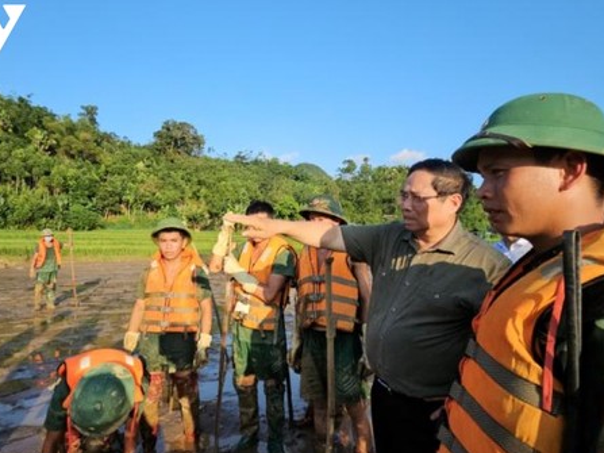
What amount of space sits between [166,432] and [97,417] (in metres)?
2.53

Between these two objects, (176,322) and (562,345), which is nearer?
(562,345)

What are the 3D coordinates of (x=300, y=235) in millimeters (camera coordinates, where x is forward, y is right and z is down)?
(2953, -9, 61)

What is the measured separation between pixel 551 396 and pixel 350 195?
66.5 metres

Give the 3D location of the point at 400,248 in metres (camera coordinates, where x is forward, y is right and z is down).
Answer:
(2.84, 0.60, 0.13)

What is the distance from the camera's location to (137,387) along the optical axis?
368 cm

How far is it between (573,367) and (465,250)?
5.49 ft

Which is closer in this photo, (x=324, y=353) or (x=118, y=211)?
(x=324, y=353)

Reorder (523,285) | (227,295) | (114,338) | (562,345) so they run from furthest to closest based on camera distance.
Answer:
(114,338) → (227,295) → (523,285) → (562,345)

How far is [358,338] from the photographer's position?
454 centimetres

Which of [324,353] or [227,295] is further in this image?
[227,295]

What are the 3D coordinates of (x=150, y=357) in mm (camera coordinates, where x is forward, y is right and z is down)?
(4997, -1630, 1412)

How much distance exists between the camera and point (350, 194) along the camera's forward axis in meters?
67.3

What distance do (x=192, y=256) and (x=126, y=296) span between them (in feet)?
37.0

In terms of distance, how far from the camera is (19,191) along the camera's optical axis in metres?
48.5

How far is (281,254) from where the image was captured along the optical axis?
4.92 meters

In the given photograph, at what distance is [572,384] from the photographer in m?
1.02

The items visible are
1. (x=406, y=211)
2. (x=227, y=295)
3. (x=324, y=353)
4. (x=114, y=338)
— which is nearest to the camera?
(x=406, y=211)

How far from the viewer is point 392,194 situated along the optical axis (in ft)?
210

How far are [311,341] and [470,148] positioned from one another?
11.3ft

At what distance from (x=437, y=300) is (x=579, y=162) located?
4.15 ft

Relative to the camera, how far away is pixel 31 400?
637 centimetres

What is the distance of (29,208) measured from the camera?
4144 centimetres
